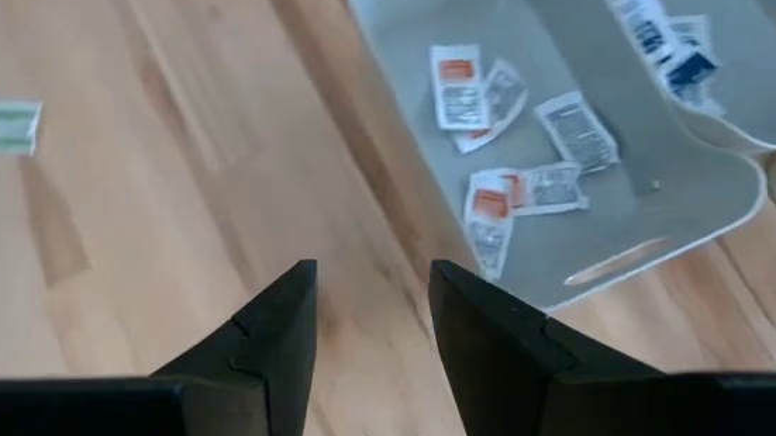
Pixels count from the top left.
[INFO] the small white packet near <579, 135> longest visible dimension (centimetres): 5.4
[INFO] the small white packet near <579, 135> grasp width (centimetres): 3.2
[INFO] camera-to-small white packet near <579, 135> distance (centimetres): 28.6
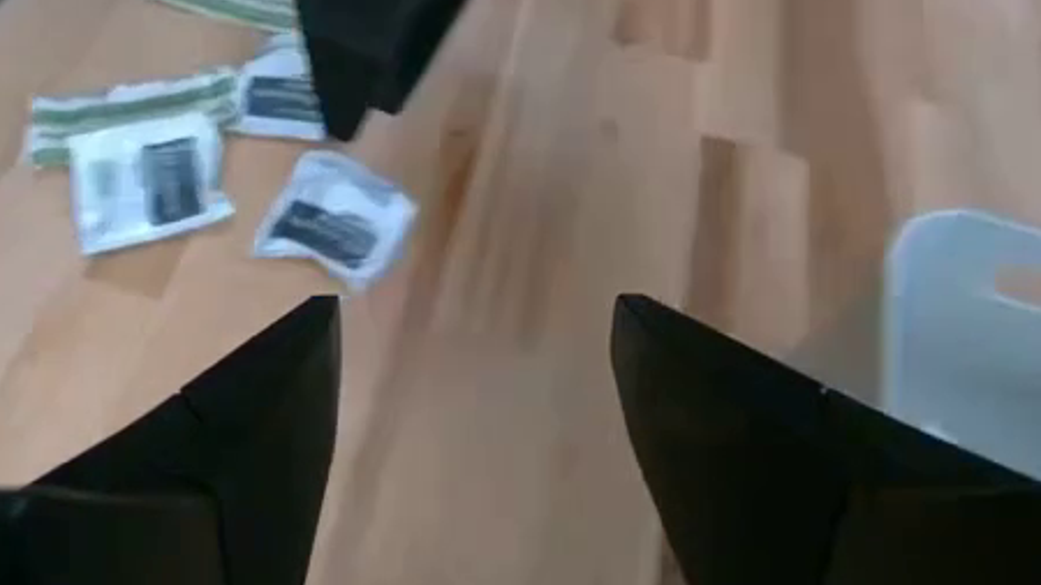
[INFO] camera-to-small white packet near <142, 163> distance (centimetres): 28.9
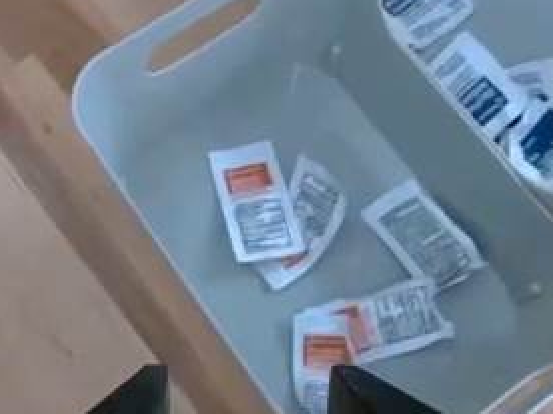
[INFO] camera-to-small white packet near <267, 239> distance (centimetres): 30.1
